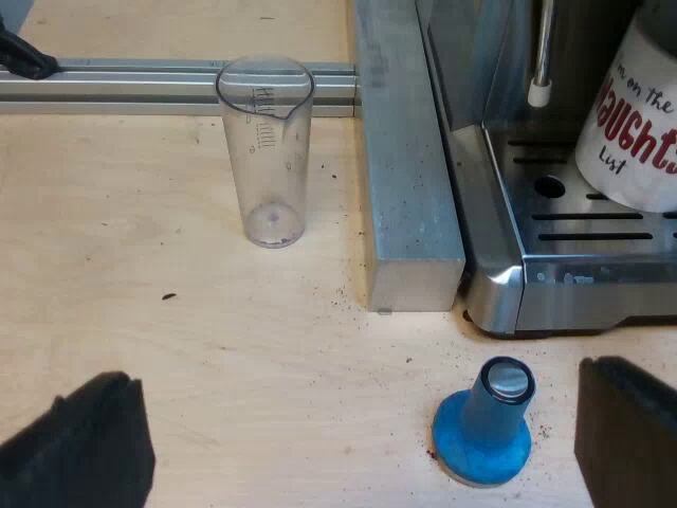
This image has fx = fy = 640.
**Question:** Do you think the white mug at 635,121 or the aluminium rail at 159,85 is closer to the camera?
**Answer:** I'd say the white mug.

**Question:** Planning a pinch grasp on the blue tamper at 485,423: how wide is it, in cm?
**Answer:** It measures about 4.6 centimeters.

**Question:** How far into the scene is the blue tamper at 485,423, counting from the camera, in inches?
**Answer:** Around 11.6 inches.

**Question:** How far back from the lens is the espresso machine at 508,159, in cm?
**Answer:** About 39.4 centimeters.

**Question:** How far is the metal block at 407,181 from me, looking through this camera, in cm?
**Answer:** That's 38.3 centimeters.

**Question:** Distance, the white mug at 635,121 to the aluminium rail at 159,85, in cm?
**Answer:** Just about 31.8 centimeters.

